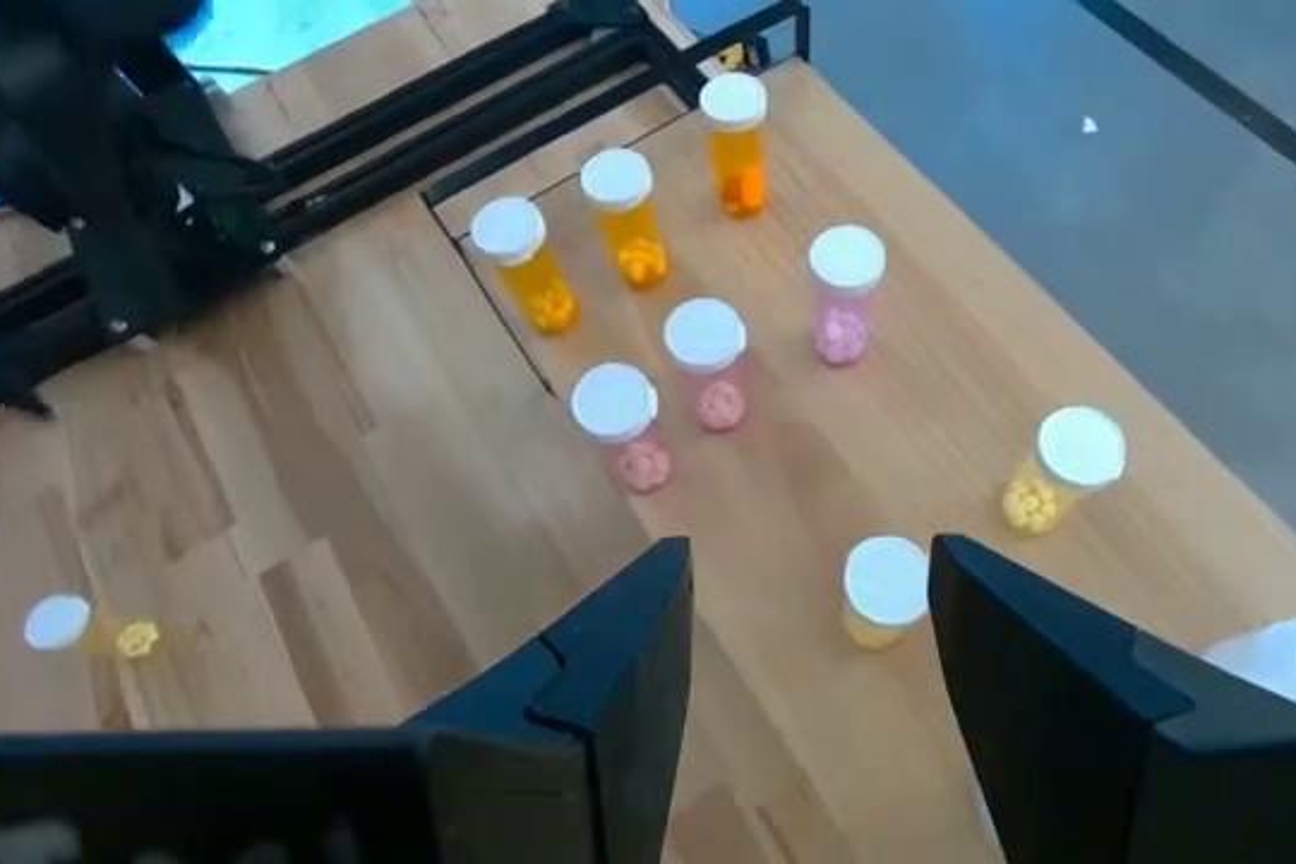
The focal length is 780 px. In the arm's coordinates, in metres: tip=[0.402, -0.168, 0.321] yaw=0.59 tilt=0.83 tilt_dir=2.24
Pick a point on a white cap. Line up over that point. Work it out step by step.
White cap: pixel (615, 404)
Going straight down, the gripper lands at: (826, 721)
Offset right in the image ≈ -0.065 m
Offset up in the image ≈ 0.092 m
Image right, in the arm's axes = (cos(yaw), sin(yaw)) = (cos(0.59), sin(0.59)) = (0.831, 0.556)
Image up, in the arm's axes = (-sin(yaw), cos(yaw)) = (-0.556, 0.831)
Move = offset right × image right + offset up × image up = -0.065 × (0.831, 0.556) + 0.092 × (-0.556, 0.831) = (-0.105, 0.040) m
Target = tip + move = (0.402, -0.168) + (-0.105, 0.040) = (0.297, -0.128) m
Length of the move = √((-0.105)² + 0.040²) = 0.112 m
Lined up already (within 0.02 m)? 0.112 ≥ 0.02, so no
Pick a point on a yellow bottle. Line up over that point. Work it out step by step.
Yellow bottle: pixel (507, 229)
Going straight down, the gripper lands at: (826, 721)
Offset right in the image ≈ -0.111 m
Offset up in the image ≈ 0.167 m
Image right, in the arm's axes = (cos(yaw), sin(yaw)) = (cos(0.59), sin(0.59)) = (0.831, 0.556)
Image up, in the arm's axes = (-sin(yaw), cos(yaw)) = (-0.556, 0.831)
Move = offset right × image right + offset up × image up = -0.111 × (0.831, 0.556) + 0.167 × (-0.556, 0.831) = (-0.185, 0.077) m
Target = tip + move = (0.402, -0.168) + (-0.185, 0.077) = (0.217, -0.091) m
Length of the move = √((-0.185)² + 0.077²) = 0.200 m
Lined up already (within 0.02 m)? 0.200 ≥ 0.02, so no
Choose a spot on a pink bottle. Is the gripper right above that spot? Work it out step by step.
Pink bottle: pixel (704, 327)
Going straight down, the gripper lands at: (826, 721)
Offset right in the image ≈ -0.036 m
Offset up in the image ≈ 0.119 m
Image right, in the arm's axes = (cos(yaw), sin(yaw)) = (cos(0.59), sin(0.59)) = (0.831, 0.556)
Image up, in the arm's axes = (-sin(yaw), cos(yaw)) = (-0.556, 0.831)
Move = offset right × image right + offset up × image up = -0.036 × (0.831, 0.556) + 0.119 × (-0.556, 0.831) = (-0.096, 0.079) m
Target = tip + move = (0.402, -0.168) + (-0.096, 0.079) = (0.306, -0.089) m
Length of the move = √((-0.096)² + 0.079²) = 0.124 m
Lined up (within 0.02 m)? 0.124 ≥ 0.02, so no
